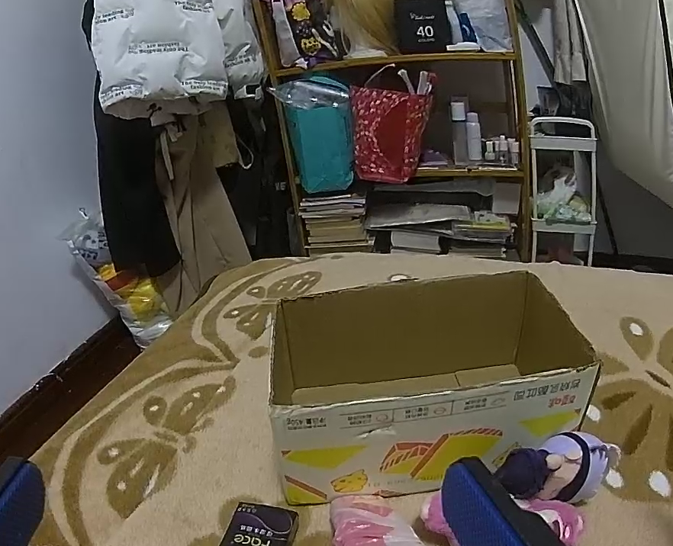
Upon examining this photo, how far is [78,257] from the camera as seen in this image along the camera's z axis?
1.182 meters

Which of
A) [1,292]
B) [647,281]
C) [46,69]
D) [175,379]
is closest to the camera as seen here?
[175,379]

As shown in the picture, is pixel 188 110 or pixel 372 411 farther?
pixel 188 110

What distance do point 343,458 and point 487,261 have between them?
19.81 inches

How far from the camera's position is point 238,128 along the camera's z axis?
4.465 feet

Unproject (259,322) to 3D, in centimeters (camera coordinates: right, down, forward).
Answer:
(-10.4, 6.7, 62.5)

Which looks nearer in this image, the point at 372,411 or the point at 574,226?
the point at 372,411

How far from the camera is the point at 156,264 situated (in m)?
1.245

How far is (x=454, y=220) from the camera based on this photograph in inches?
52.82

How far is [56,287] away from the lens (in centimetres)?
118.3

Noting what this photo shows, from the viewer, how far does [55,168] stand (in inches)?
45.74

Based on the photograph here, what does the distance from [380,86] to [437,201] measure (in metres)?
0.381

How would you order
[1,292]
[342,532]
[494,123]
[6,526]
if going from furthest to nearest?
1. [494,123]
2. [1,292]
3. [342,532]
4. [6,526]

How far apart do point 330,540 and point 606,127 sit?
47.59 inches

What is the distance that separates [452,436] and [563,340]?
13.1 centimetres

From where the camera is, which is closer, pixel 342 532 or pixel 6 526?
pixel 6 526

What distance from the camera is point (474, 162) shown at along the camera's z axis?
1292 mm

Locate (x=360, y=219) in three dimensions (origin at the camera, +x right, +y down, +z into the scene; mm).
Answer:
(71, -155, 1357)

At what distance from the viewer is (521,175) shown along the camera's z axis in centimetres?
121.2

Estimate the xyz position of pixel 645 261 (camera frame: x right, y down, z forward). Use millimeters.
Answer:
(1115, -75, 1421)

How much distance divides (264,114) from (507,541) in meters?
1.473

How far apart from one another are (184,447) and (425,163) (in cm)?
110.0

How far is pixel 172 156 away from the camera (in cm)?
118.3
